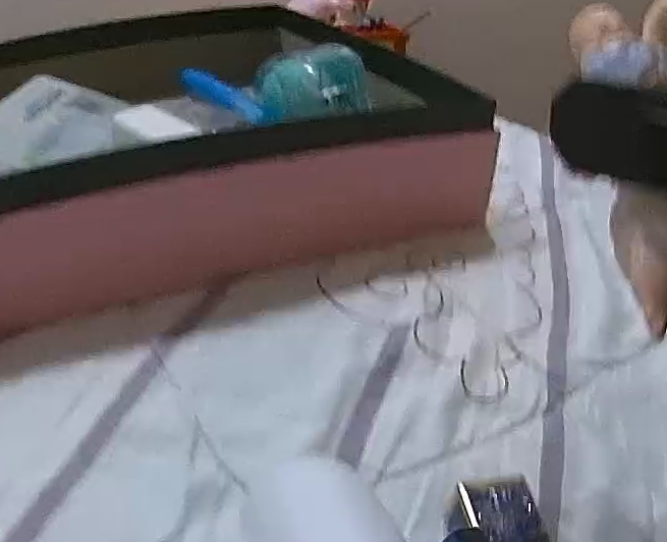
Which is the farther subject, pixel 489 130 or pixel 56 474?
pixel 489 130

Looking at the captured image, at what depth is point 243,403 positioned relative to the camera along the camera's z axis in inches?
7.01

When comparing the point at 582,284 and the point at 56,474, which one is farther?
the point at 582,284

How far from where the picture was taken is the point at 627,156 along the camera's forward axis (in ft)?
0.338

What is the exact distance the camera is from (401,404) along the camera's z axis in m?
0.184

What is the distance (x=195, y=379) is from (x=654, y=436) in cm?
14.9

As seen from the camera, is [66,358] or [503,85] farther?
[503,85]

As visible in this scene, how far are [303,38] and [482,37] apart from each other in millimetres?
1423

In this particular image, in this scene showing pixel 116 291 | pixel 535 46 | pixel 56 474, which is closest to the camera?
pixel 56 474

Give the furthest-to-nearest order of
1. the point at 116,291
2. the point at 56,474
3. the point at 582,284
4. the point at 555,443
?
the point at 582,284, the point at 116,291, the point at 555,443, the point at 56,474

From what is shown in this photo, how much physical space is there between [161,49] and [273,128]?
224 millimetres

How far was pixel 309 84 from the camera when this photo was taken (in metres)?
0.301

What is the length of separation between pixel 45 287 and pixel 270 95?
16.3 centimetres

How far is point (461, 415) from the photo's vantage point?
18.3 cm

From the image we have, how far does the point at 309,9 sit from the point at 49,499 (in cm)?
125.8

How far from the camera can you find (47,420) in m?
0.164

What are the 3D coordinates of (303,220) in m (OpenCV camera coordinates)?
(-0.011, -0.019, 0.235)

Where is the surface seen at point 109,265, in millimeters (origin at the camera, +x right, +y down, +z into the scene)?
(-76, -3, 205)

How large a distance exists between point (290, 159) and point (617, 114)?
13.5 centimetres

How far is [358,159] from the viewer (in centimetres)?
23.3

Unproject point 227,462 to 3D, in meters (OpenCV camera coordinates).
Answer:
(-0.027, 0.051, 0.159)

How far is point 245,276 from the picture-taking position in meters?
0.233

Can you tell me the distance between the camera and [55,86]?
0.275 m
